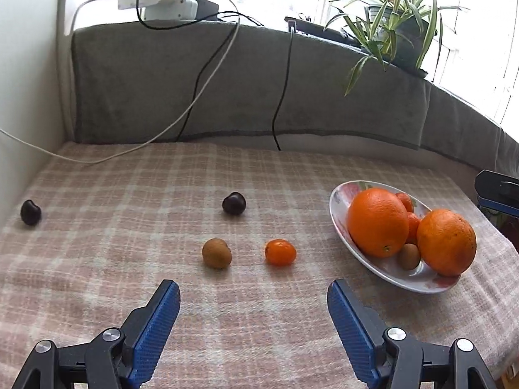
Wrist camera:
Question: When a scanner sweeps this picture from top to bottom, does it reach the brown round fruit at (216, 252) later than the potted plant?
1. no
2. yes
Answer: 2

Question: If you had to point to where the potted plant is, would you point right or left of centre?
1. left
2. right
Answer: 2

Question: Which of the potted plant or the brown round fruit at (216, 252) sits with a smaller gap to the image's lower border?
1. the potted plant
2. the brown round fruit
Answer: 2

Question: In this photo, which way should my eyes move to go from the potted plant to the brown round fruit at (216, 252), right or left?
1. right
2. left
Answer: 2

